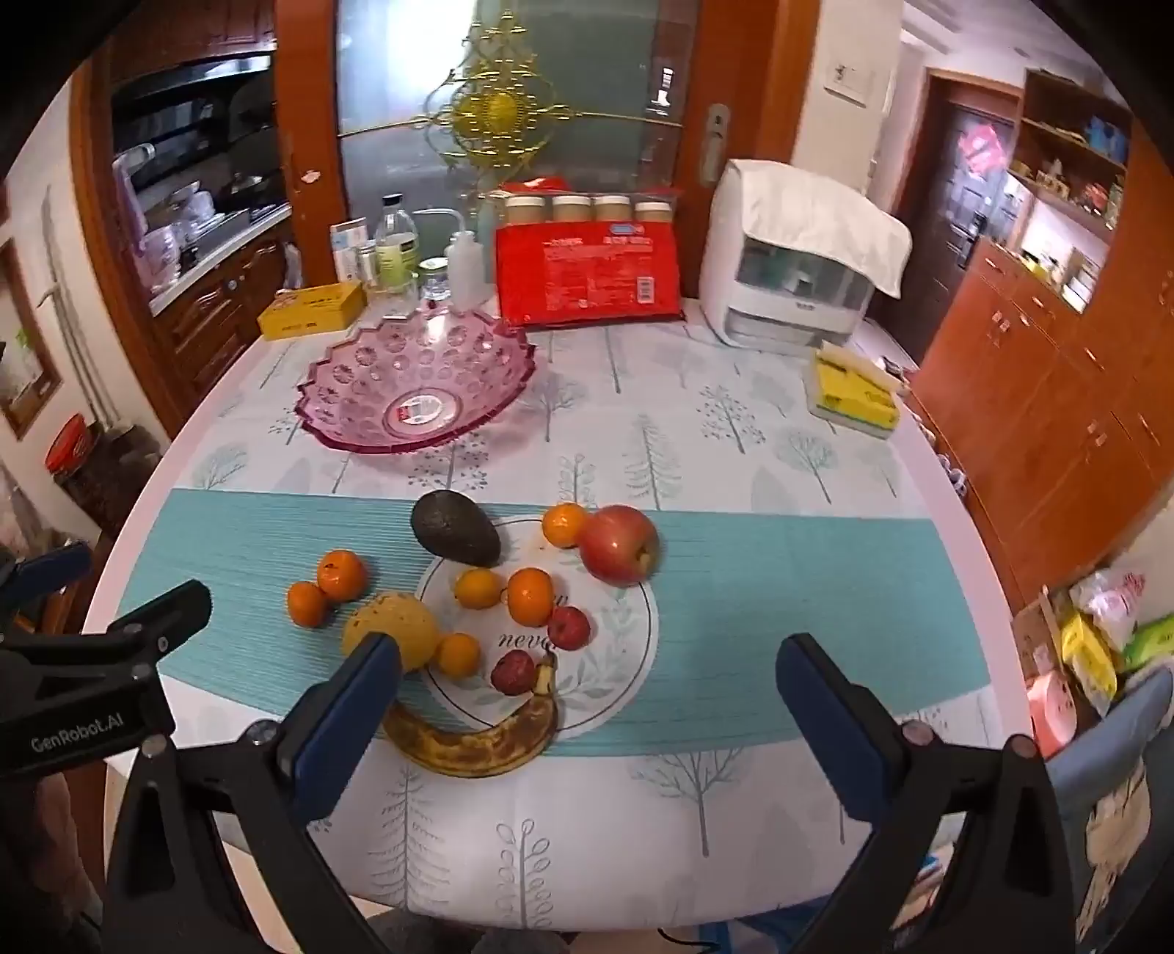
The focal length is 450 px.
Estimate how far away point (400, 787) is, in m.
0.257
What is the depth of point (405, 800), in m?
0.250
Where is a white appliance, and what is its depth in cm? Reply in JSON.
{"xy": [797, 249], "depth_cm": 48.2}
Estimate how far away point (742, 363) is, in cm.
62.2
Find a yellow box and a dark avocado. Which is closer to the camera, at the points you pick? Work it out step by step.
Yellow box: pixel (328, 306), depth: about 58.9 cm
Dark avocado: pixel (450, 525), depth: about 34.9 cm
Comparison: 34.9 < 58.9
Closer: dark avocado
